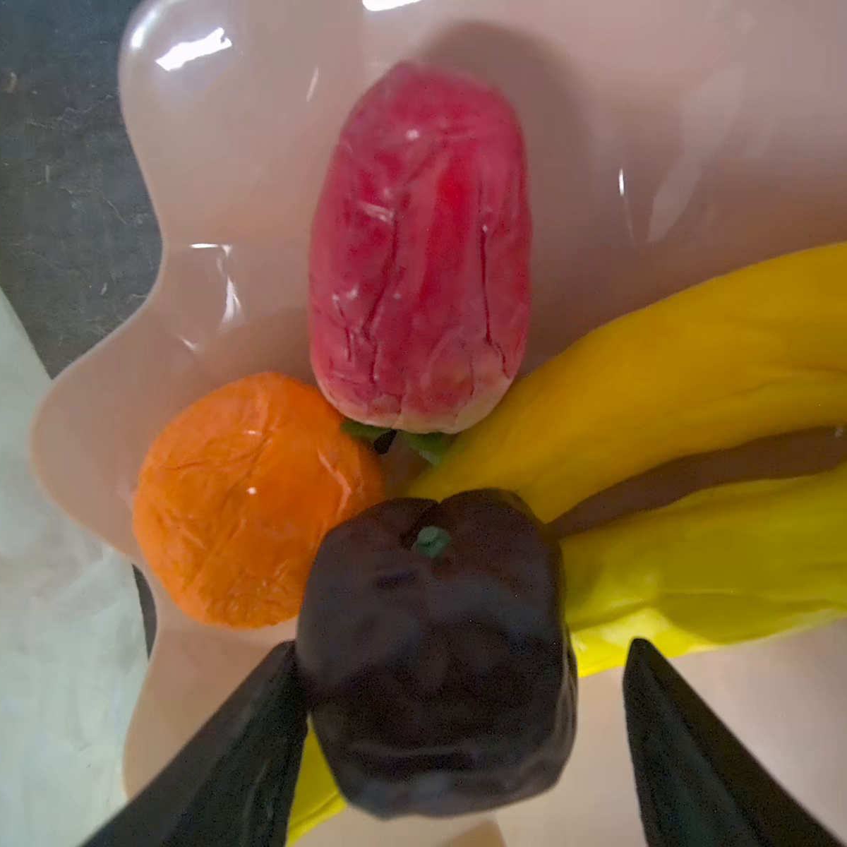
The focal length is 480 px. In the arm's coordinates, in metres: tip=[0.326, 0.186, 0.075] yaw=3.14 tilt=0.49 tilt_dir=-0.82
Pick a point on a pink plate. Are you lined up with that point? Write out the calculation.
Pink plate: pixel (752, 110)
Spot straight below the gripper: (459, 676)
Gap right in the picture ≈ 0.048 m
Gap up in the picture ≈ 0.098 m
Picture right, in the arm's axes = (cos(yaw), sin(yaw)) = (cos(3.14), sin(3.14)) = (-1.000, 0.002)
Picture up, in the arm's axes = (-sin(yaw), cos(yaw)) = (-0.002, -1.000)
Move = gap right * picture right + gap up * picture up = 0.048 * (-1.000, 0.002) + 0.098 * (-0.002, -1.000) = (-0.048, -0.098) m
Goal = tip + move = (0.326, 0.186) + (-0.048, -0.098) = (0.278, 0.088) m
Length of the move = sqrt((-0.048)^2 + (-0.098)^2) = 0.109 m
Lined up (within 0.02 m)? 0.109 >= 0.02, so no
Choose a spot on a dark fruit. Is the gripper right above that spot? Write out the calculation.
Dark fruit: pixel (435, 661)
Spot straight below the gripper: (459, 676)
Gap right in the picture ≈ 0.004 m
Gap up in the picture ≈ 0.016 m
Picture right, in the arm's axes = (cos(yaw), sin(yaw)) = (cos(3.14), sin(3.14)) = (-1.000, 0.002)
Picture up, in the arm's axes = (-sin(yaw), cos(yaw)) = (-0.002, -1.000)
Move = gap right * picture right + gap up * picture up = 0.004 * (-1.000, 0.002) + 0.016 * (-0.002, -1.000) = (-0.004, -0.016) m
Goal = tip + move = (0.326, 0.186) + (-0.004, -0.016) = (0.322, 0.170) m
Length of the move = sqrt((-0.004)^2 + (-0.016)^2) = 0.016 m
Lined up (within 0.02 m)? 0.016 < 0.02, so yes
